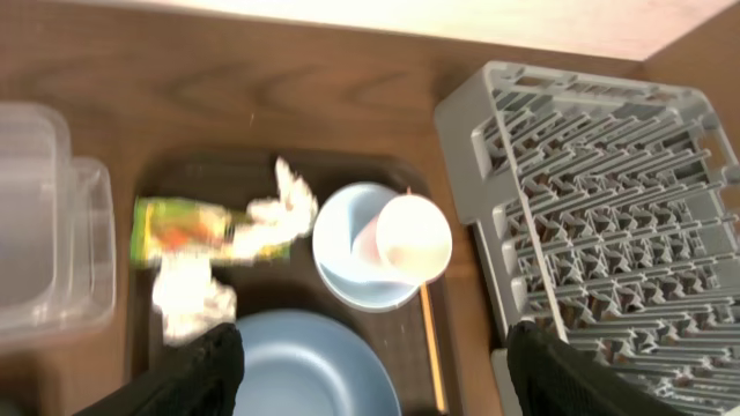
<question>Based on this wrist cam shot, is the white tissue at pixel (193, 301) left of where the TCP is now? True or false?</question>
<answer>true</answer>
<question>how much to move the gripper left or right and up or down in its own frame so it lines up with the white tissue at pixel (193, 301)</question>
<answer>0.146 m to the left and 0.130 m down</answer>
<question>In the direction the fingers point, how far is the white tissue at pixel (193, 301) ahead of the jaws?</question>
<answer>0.169 m</answer>
